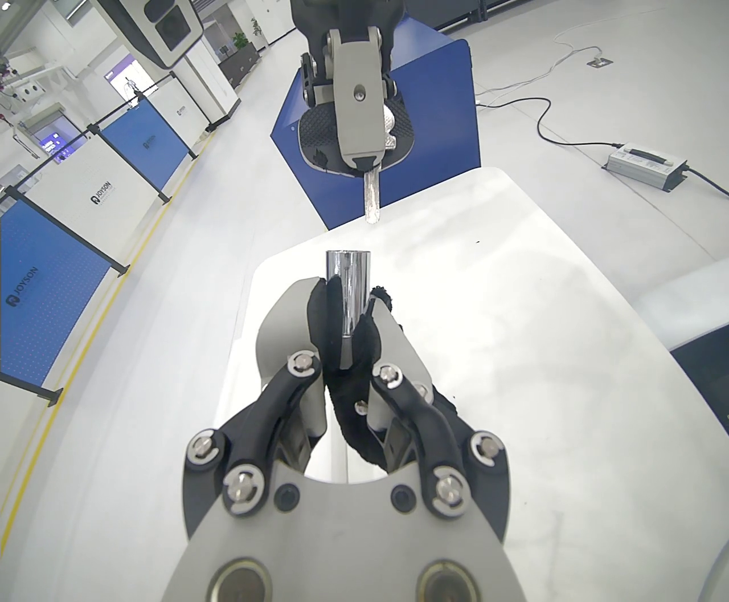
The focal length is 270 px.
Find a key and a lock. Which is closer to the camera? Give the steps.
Key: at (372, 196), depth ≈ 14.1 cm
Lock: at (347, 268), depth ≈ 11.7 cm
Compare the depths: 11.7 < 14.1
Closer: lock
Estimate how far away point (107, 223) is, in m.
2.940
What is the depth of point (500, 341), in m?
0.349
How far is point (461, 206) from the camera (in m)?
0.518
